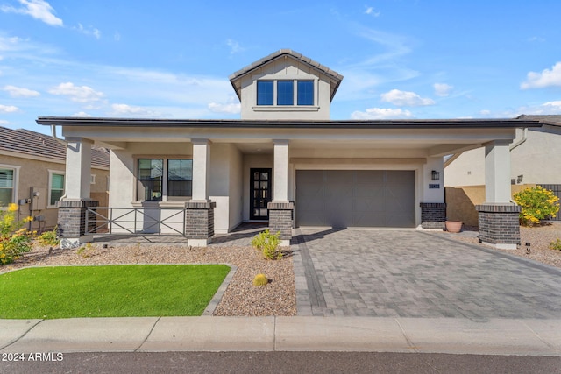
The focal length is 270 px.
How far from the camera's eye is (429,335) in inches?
135

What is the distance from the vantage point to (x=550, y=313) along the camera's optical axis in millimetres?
3992

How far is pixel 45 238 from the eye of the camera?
8375 millimetres

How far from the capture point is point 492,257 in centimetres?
725

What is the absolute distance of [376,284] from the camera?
5.18m

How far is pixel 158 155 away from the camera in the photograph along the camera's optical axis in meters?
10.8

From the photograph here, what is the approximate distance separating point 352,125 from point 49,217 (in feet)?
42.2

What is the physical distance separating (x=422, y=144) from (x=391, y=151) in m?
2.38

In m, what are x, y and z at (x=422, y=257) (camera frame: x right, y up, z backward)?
(3.77, -1.89, -7.22)

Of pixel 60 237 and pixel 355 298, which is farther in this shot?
pixel 60 237

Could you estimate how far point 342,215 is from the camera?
1245 centimetres

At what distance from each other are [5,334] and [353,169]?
11618 mm

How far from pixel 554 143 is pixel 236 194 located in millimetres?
18678

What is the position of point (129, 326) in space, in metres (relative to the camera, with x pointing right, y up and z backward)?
(-1.99, -1.84, -3.57)

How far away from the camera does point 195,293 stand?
4664 millimetres

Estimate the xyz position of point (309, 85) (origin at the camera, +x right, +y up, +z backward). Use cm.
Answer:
(124, 429, -1143)

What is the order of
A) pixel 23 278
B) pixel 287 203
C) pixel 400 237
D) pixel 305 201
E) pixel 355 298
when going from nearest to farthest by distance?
pixel 355 298 < pixel 23 278 < pixel 287 203 < pixel 400 237 < pixel 305 201

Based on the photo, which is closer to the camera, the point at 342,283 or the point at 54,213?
the point at 342,283

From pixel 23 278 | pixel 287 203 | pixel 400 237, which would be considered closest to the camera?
pixel 23 278

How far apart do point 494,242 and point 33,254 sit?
13.4 meters

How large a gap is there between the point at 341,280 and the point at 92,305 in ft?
14.1

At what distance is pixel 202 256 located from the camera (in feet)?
24.1
